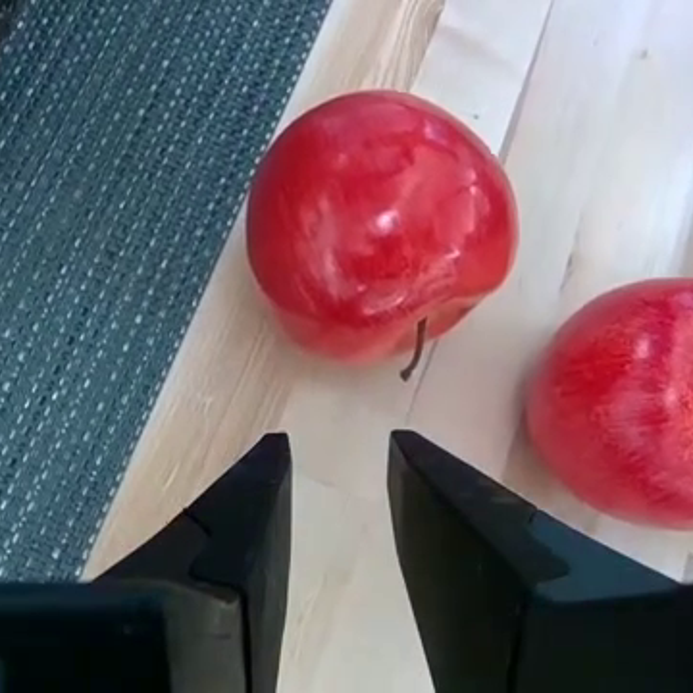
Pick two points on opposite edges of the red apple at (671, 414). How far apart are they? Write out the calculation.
Actual span ≈ 7.6 cm
Edge pixels: (671, 280), (671, 526)
Span in the image = 526 - 280 = 246 px
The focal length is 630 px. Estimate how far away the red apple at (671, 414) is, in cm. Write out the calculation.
Depth = focal length * actual span / span in the image = 630 * 7.6 / 246 = 19.5 cm
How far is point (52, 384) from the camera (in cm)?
20.3
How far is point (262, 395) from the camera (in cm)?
21.9
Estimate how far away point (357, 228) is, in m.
0.167
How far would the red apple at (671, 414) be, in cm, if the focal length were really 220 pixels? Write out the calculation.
Depth = focal length * actual span / span in the image = 220 * 7.6 / 246 = 6.8 cm
